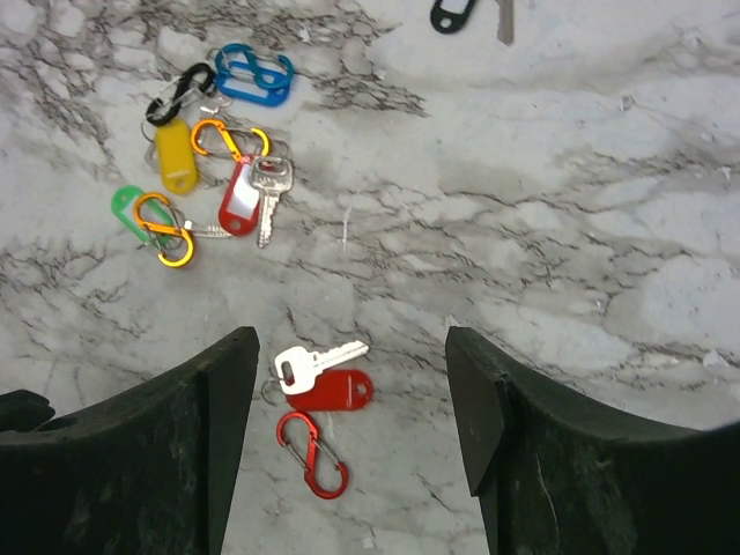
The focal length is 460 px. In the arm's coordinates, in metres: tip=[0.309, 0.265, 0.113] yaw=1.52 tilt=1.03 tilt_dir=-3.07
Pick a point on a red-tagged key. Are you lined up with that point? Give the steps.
Red-tagged key: at (340, 390)
Spot straight below the gripper: (394, 337)
Error right in the picture ~ -0.030 m
Error up in the picture ~ -0.028 m
Picture right, in the arm's axes = (cos(yaw), sin(yaw)) = (cos(1.52), sin(1.52)) = (0.051, 0.999)
Picture up, in the arm's axes = (-sin(yaw), cos(yaw)) = (-0.999, 0.051)
Move = error right * picture right + error up * picture up = -0.030 * (0.051, 0.999) + (-0.028) * (-0.999, 0.051) = (0.026, -0.031) m
New position = tip + move = (0.309, 0.265) + (0.026, -0.031) = (0.335, 0.234) m
Length of the move = sqrt(0.026**2 + (-0.031)**2) = 0.040 m
Lined up (within 0.02 m)? 0.040 >= 0.02, so no
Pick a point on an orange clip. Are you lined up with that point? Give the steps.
Orange clip: at (150, 226)
Spot straight below the gripper: (394, 337)
Error right in the picture ~ -0.144 m
Error up in the picture ~ 0.068 m
Picture right, in the arm's axes = (cos(yaw), sin(yaw)) = (cos(1.52), sin(1.52)) = (0.051, 0.999)
Picture up, in the arm's axes = (-sin(yaw), cos(yaw)) = (-0.999, 0.051)
Move = error right * picture right + error up * picture up = -0.144 * (0.051, 0.999) + 0.068 * (-0.999, 0.051) = (-0.075, -0.140) m
New position = tip + move = (0.309, 0.265) + (-0.075, -0.140) = (0.234, 0.125) m
Length of the move = sqrt((-0.075)**2 + (-0.140)**2) = 0.159 m
Lined up (within 0.02 m)? 0.159 >= 0.02, so no
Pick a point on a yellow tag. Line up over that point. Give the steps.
Yellow tag: at (178, 170)
Spot straight below the gripper: (394, 337)
Error right in the picture ~ -0.128 m
Error up in the picture ~ 0.102 m
Picture right, in the arm's axes = (cos(yaw), sin(yaw)) = (cos(1.52), sin(1.52)) = (0.051, 0.999)
Picture up, in the arm's axes = (-sin(yaw), cos(yaw)) = (-0.999, 0.051)
Move = error right * picture right + error up * picture up = -0.128 * (0.051, 0.999) + 0.102 * (-0.999, 0.051) = (-0.108, -0.123) m
New position = tip + move = (0.309, 0.265) + (-0.108, -0.123) = (0.201, 0.142) m
Length of the move = sqrt((-0.108)**2 + (-0.123)**2) = 0.164 m
Lined up before the move (within 0.02 m)? 0.164 >= 0.02, so no
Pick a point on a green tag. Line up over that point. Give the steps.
Green tag: at (124, 197)
Spot straight below the gripper: (394, 337)
Error right in the picture ~ -0.169 m
Error up in the picture ~ 0.089 m
Picture right, in the arm's axes = (cos(yaw), sin(yaw)) = (cos(1.52), sin(1.52)) = (0.051, 0.999)
Picture up, in the arm's axes = (-sin(yaw), cos(yaw)) = (-0.999, 0.051)
Move = error right * picture right + error up * picture up = -0.169 * (0.051, 0.999) + 0.089 * (-0.999, 0.051) = (-0.098, -0.164) m
New position = tip + move = (0.309, 0.265) + (-0.098, -0.164) = (0.211, 0.101) m
Length of the move = sqrt((-0.098)**2 + (-0.164)**2) = 0.191 m
Lined up before the move (within 0.02 m)? 0.191 >= 0.02, so no
